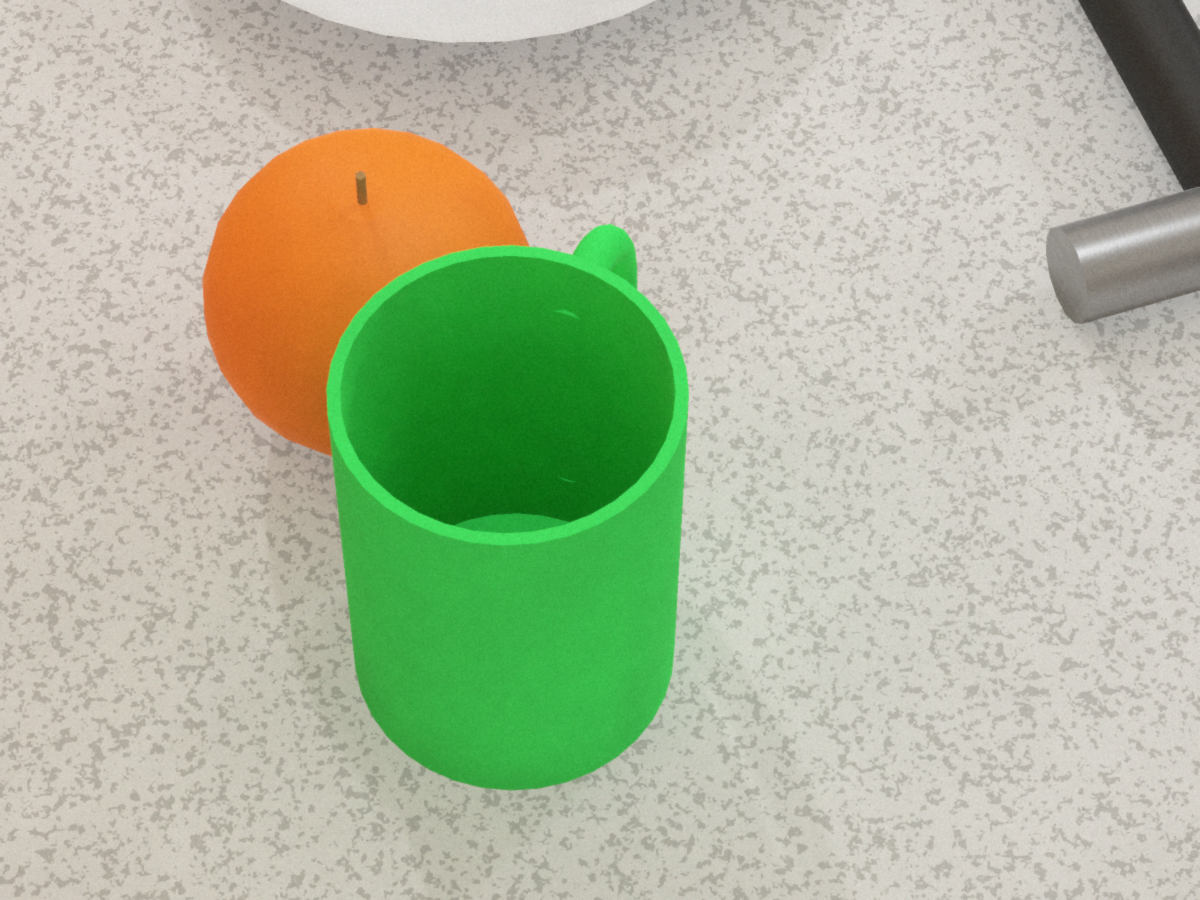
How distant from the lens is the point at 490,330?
76.2cm

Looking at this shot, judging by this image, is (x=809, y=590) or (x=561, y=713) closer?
(x=561, y=713)

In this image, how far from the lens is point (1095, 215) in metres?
0.86

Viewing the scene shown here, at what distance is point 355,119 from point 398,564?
22.2 centimetres

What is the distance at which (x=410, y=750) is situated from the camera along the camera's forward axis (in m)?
0.79

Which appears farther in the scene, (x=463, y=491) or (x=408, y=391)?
(x=463, y=491)

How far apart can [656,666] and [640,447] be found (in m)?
0.05

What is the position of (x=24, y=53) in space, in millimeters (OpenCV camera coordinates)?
(-162, -112, 918)

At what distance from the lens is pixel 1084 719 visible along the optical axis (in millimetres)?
804

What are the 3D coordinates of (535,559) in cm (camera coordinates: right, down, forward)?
(-1.4, 2.4, 70.2)

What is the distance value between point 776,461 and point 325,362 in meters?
0.13

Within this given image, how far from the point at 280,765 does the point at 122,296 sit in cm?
14.9

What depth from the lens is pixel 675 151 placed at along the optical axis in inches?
35.45

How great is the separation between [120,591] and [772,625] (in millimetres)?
164

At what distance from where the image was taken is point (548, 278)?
29.29 inches

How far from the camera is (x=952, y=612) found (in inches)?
32.31

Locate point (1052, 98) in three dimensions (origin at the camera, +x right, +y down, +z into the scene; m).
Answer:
(0.127, -0.098, 0.912)

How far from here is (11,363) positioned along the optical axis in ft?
2.82

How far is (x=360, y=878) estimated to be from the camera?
2.555 feet

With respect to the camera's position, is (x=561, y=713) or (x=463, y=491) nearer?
(x=561, y=713)

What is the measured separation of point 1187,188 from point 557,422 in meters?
0.20
